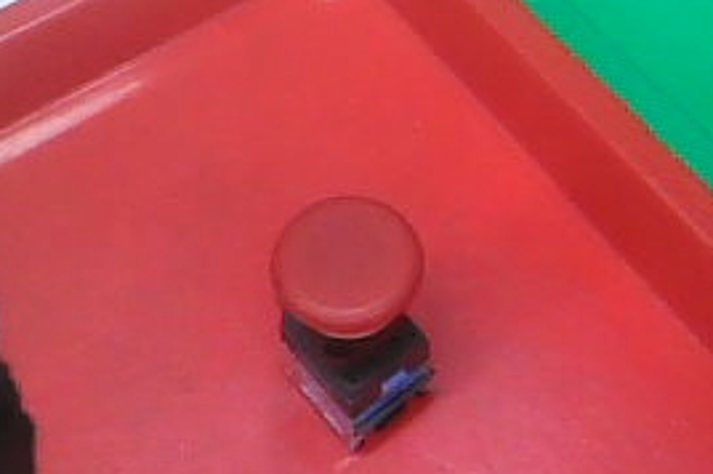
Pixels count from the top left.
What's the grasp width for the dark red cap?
About 3.6 centimetres
